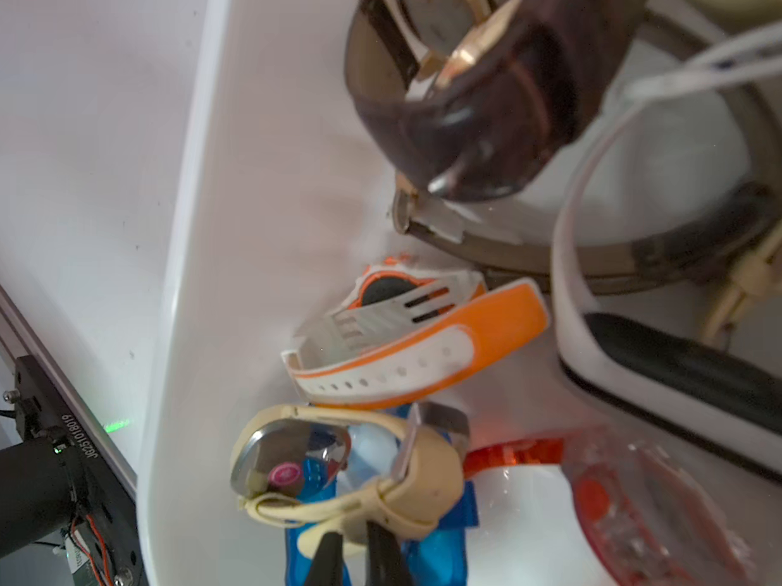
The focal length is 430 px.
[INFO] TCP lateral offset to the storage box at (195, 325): left: 1.9 in
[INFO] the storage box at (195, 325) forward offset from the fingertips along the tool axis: 1.6 in
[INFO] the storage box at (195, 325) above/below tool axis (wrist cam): up: 1.3 in
